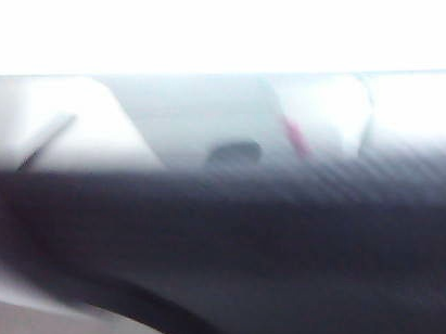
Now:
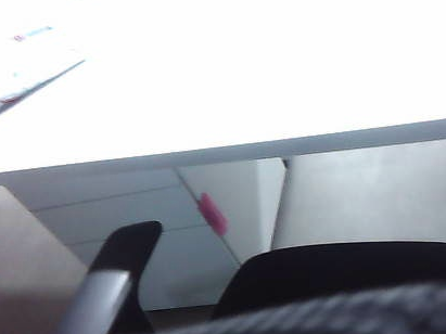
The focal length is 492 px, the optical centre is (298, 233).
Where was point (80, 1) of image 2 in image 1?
out of view
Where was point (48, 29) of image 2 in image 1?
out of view
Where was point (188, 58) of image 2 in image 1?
out of view
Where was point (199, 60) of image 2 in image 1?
out of view
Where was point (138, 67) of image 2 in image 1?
out of view
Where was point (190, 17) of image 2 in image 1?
out of view
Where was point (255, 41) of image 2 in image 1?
out of view
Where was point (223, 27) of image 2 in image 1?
out of view
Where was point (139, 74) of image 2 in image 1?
out of view
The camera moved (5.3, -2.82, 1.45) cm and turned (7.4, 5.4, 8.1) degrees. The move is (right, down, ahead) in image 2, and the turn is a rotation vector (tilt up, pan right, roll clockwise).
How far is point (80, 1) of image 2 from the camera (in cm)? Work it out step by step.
Same point in image 1: out of view, so can't triangulate
Estimated depth ≈ 100.0 cm
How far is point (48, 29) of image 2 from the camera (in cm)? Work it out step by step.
Same point in image 1: out of view, so can't triangulate
Estimated depth ≈ 92.8 cm
